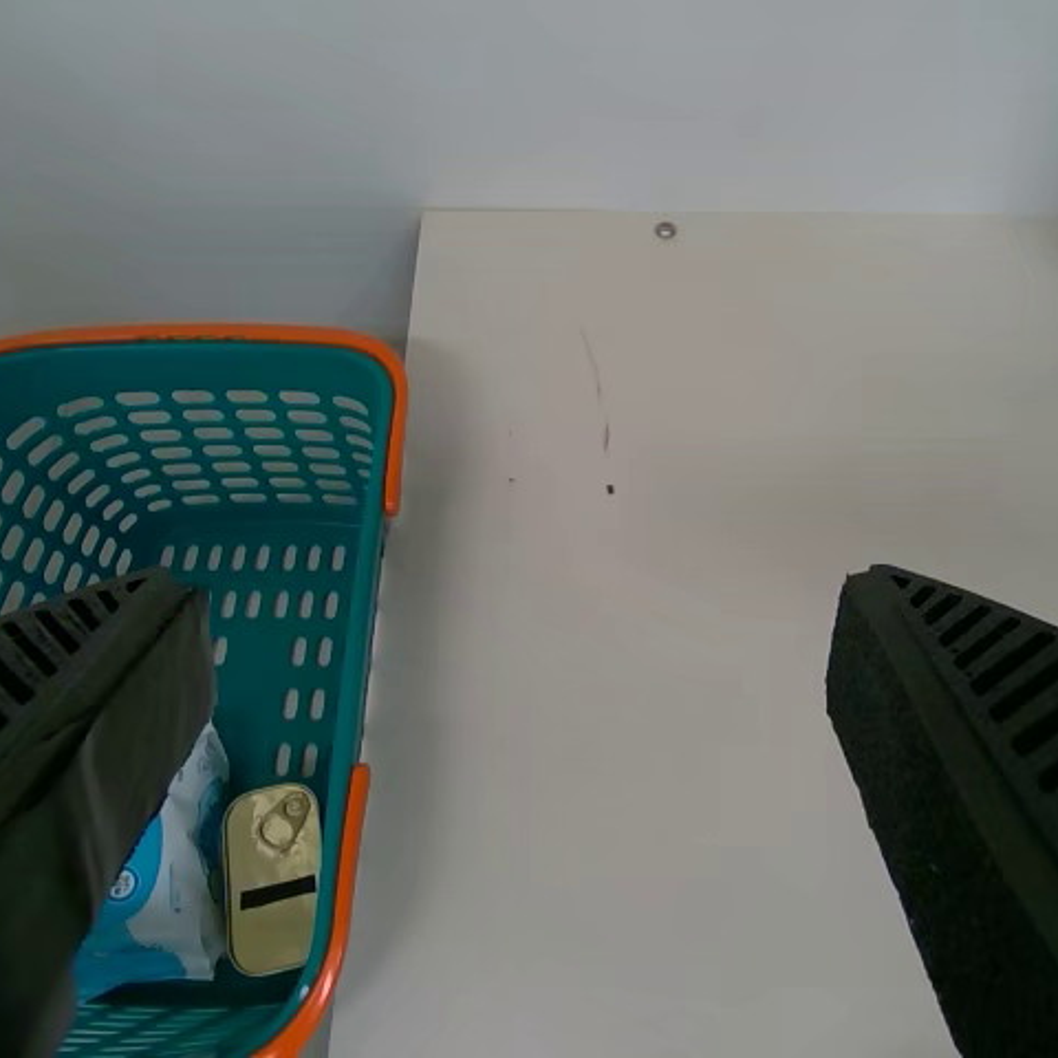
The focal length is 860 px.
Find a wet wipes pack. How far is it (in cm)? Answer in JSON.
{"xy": [170, 902], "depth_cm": 47.7}
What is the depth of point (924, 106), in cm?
52.9
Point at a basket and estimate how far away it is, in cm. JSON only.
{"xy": [162, 336], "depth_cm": 49.7}
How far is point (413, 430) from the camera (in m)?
0.516
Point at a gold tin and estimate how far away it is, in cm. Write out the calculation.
Position in the image: (274, 878)
Edge pixels: (271, 785), (271, 975)
Apparent size = 975 - 785 = 190 px
True size ~ 10.1 cm
Distance = focal length * true size / apparent size = 860 * 10.1 / 190 = 45.7 cm
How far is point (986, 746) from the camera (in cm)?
8.0
